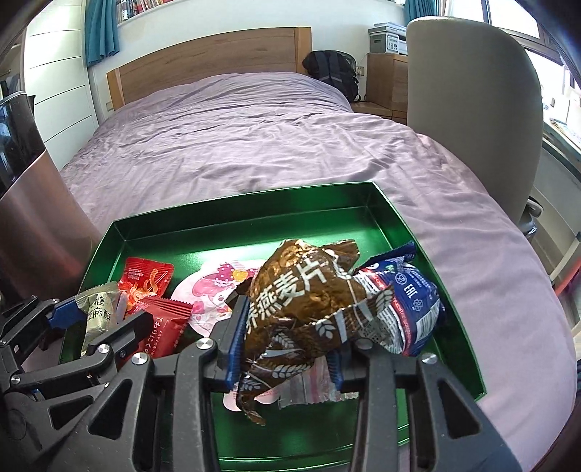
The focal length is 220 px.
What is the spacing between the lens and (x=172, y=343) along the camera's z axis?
4.85 inches

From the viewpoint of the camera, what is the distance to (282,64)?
1.200 m

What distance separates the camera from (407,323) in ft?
0.355

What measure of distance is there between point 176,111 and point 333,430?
1.135 metres

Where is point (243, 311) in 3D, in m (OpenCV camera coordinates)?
(-0.019, 0.032, 0.099)

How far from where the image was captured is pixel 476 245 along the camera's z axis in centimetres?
18.0

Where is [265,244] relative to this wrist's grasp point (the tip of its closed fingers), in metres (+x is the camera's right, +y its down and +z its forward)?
(-0.018, -0.035, 0.078)

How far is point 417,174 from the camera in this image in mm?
284

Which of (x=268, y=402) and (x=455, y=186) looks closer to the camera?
(x=268, y=402)

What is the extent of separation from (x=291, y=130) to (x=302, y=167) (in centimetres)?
19.3

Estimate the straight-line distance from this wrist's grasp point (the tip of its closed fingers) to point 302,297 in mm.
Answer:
54

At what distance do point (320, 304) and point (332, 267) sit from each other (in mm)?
16

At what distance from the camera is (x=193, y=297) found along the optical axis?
0.147 metres

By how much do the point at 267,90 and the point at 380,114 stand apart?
2.693 feet

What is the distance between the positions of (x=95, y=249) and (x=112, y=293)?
10.4cm

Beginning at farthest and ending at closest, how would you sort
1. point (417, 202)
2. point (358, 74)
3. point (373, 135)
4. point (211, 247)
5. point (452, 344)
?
point (358, 74) > point (373, 135) > point (417, 202) > point (211, 247) > point (452, 344)

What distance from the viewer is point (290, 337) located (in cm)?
7.7

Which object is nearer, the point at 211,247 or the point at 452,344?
the point at 452,344

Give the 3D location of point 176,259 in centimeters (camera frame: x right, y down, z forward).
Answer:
(-10.5, 1.6, 20.1)

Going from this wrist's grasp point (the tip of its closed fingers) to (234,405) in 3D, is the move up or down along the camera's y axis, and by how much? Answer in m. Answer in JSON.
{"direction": "down", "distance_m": 0.063}

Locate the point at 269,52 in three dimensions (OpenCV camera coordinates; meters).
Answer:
(-0.095, -1.331, 1.129)

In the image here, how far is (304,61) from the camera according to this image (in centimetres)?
118.0

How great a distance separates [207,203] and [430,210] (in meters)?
0.251

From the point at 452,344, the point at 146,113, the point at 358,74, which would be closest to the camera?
the point at 452,344

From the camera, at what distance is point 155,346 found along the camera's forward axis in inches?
4.55

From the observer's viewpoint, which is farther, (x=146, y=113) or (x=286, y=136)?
(x=146, y=113)

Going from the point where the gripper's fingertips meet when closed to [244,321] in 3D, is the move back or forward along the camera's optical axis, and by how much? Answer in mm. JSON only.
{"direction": "back", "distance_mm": 35}
